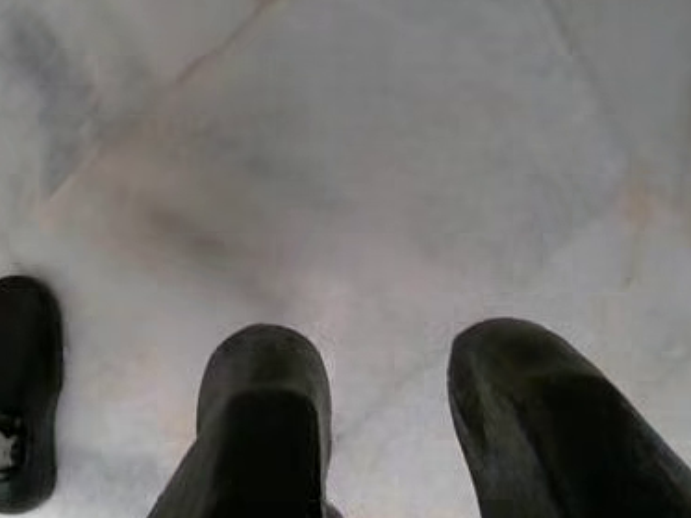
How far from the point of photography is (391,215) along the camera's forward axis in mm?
652

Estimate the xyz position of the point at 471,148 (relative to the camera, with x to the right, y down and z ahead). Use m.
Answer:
(0.106, -0.093, 0.664)

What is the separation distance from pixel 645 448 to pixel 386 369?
58.2cm

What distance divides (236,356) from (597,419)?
0.139ft

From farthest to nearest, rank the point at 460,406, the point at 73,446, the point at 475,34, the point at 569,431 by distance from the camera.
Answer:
the point at 475,34 > the point at 73,446 > the point at 460,406 > the point at 569,431

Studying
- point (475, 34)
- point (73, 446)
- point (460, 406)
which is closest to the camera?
point (460, 406)

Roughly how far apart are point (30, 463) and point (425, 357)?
1.112 feet

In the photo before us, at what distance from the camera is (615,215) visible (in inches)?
26.62

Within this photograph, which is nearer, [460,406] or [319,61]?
[460,406]

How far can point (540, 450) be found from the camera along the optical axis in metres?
0.070

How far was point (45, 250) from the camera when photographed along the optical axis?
61.9 centimetres

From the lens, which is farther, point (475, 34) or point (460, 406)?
point (475, 34)

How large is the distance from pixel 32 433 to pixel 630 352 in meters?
0.511

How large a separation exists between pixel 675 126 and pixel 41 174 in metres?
0.547

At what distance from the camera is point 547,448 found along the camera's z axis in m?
0.070

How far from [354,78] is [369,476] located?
341mm

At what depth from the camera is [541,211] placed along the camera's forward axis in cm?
66.8

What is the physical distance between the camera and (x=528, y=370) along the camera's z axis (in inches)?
3.28

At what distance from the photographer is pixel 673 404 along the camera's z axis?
674 millimetres

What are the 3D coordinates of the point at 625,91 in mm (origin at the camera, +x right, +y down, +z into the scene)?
(239, -143, 683)

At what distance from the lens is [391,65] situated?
65.9 centimetres

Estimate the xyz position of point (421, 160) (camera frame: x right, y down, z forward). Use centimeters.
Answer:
(6.4, -8.4, 65.8)
